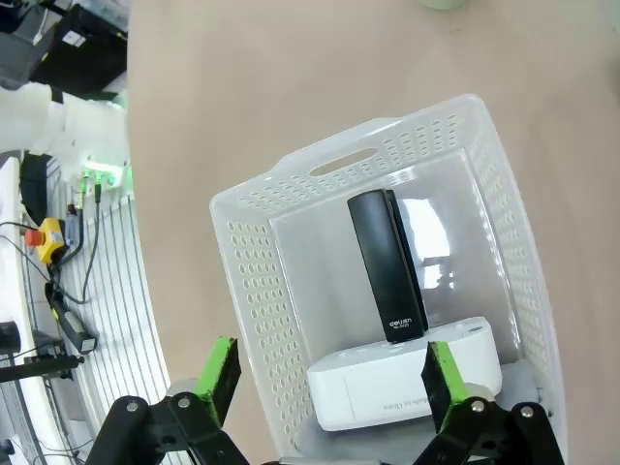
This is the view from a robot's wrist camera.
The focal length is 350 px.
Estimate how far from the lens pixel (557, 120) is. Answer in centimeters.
approx. 22.6 cm

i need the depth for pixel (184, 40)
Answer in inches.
approx. 12.3 in

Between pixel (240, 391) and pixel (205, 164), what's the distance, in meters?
approx. 0.214 m

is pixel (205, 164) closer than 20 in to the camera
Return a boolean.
true

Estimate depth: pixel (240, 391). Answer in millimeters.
approx. 306 mm

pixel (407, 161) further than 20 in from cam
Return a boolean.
false

